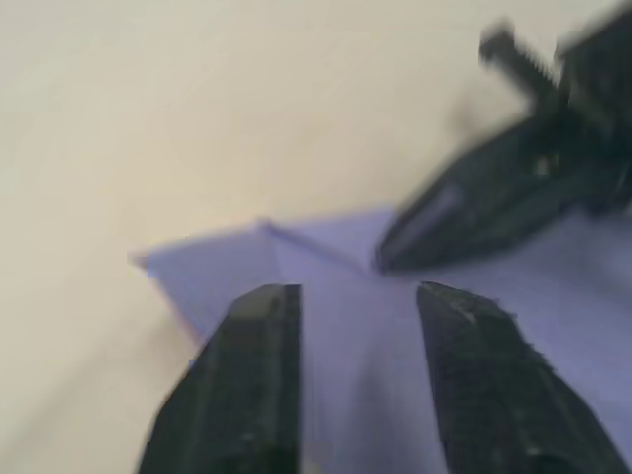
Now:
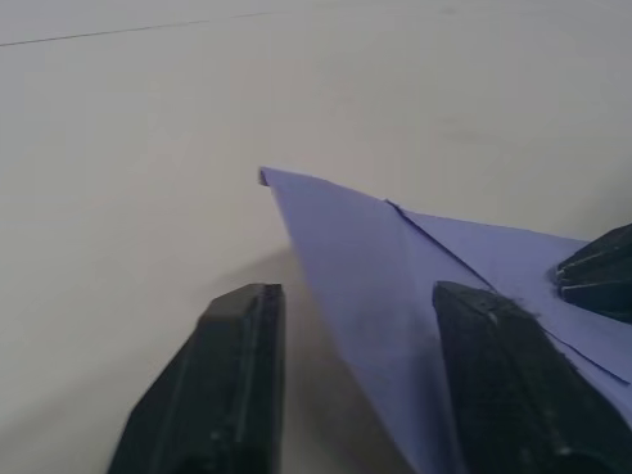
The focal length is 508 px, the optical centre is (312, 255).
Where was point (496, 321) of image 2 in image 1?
on the gripper
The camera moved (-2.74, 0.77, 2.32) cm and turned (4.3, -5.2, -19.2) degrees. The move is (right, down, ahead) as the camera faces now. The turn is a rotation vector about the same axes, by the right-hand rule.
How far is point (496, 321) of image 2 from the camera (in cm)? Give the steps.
In image 1: it moves with the camera, so can't triangulate
Depth ≈ 7.3 cm
